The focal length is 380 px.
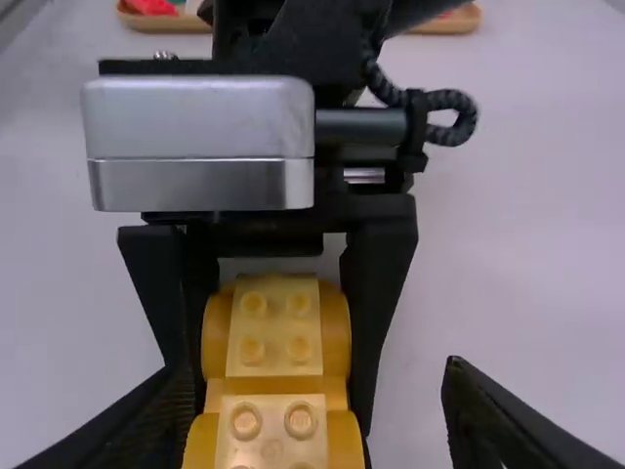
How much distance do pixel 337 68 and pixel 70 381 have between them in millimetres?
163

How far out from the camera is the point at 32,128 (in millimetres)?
271

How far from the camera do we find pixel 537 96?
1.076 ft

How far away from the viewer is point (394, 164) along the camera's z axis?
13.3 centimetres

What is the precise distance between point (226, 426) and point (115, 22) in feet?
1.42

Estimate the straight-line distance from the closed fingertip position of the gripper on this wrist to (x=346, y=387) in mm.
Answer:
43

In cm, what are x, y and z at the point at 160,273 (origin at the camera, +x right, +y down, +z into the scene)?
(-5.1, 1.1, 12.7)

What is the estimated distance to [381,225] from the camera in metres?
0.13

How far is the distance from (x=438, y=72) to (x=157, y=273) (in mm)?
320

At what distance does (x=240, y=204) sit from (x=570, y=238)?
0.22m

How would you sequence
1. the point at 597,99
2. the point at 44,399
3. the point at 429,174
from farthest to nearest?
the point at 597,99
the point at 429,174
the point at 44,399

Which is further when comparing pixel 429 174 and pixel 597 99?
pixel 597 99

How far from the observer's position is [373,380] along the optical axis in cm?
13.7

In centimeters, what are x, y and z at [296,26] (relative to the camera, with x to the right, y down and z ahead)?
(-0.5, -6.0, 10.7)

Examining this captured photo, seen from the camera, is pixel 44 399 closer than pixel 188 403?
No

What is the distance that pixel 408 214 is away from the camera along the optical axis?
130 millimetres

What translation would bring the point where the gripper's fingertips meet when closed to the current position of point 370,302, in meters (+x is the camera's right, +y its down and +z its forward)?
(0.019, -0.013, 0.037)

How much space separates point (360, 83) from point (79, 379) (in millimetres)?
162

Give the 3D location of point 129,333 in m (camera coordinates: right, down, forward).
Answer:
(-0.085, 0.044, 0.175)

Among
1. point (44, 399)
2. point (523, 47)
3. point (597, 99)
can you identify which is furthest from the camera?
point (523, 47)

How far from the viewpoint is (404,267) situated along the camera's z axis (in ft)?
0.43

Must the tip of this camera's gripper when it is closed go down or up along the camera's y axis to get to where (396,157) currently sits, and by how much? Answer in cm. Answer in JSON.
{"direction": "up", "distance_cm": 6.2}

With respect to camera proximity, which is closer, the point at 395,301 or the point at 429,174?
the point at 395,301

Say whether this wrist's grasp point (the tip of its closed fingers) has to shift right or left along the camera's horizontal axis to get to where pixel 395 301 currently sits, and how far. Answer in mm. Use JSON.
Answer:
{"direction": "right", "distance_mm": 28}

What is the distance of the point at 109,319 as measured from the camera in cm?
17.9

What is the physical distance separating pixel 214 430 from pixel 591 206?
0.26 meters

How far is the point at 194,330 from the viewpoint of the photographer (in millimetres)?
135
